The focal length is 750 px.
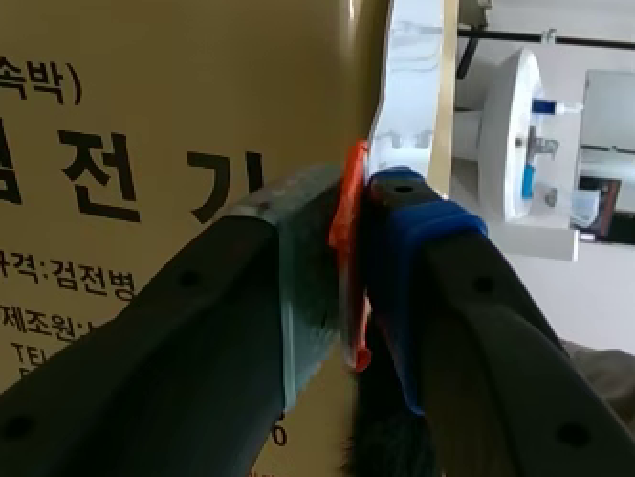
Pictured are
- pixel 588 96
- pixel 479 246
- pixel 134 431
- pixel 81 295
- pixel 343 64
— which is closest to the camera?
pixel 134 431

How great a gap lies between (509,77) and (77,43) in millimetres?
2166

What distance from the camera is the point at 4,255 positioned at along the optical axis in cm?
18.1

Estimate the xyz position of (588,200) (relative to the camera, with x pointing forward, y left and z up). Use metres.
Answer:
(2.513, -0.941, 0.130)

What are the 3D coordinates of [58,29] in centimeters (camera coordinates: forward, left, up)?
(14.3, 4.7, 3.9)

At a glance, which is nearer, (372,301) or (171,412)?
(171,412)

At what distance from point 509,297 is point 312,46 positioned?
0.059 meters

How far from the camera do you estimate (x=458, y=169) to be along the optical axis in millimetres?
2420

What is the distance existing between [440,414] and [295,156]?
0.061m

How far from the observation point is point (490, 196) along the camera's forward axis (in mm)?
2278

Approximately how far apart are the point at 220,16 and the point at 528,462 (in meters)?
0.093

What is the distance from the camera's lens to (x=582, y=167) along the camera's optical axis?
100.90 inches

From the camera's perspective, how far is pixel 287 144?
5.39 inches

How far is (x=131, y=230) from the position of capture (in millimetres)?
163

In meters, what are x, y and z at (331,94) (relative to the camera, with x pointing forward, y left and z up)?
(0.129, -0.003, 0.025)

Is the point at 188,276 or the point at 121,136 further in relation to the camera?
the point at 121,136

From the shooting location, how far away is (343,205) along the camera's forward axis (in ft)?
0.364

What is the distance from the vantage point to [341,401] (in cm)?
16.4

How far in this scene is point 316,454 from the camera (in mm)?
176

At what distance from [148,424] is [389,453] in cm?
10.0

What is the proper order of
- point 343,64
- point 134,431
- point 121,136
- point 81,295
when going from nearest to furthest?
1. point 134,431
2. point 343,64
3. point 121,136
4. point 81,295

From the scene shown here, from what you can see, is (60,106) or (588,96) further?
(588,96)

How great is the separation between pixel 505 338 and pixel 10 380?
163 millimetres
